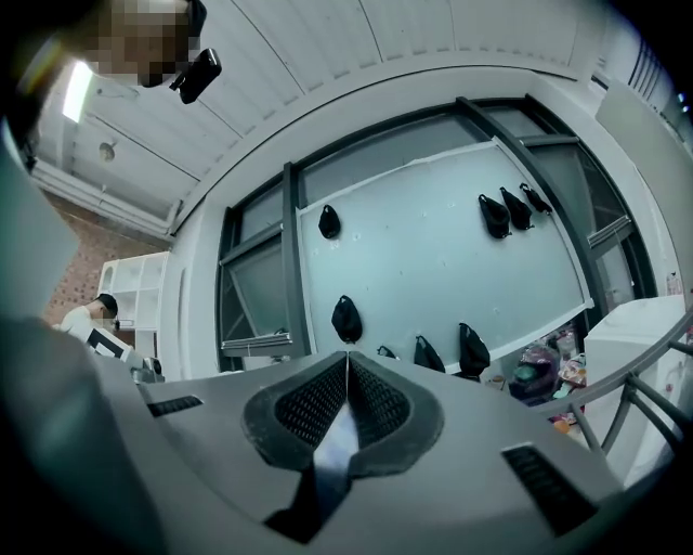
[INFO] less depth (pixel (455, 244) vs pixel (231, 338)): pixel (455, 244)
[INFO] sensor-to-pixel (262, 263) distance: 1.335 m
[INFO] lens-to-pixel (387, 168) distance: 1.097 m
[INFO] pixel (484, 246) observed depth: 0.703 m
[INFO] camera depth of pixel (247, 166): 1.290 m
[INFO] depth of pixel (448, 282): 0.741 m
[INFO] 3D dist pixel (231, 338) to pixel (484, 246): 1.978 m
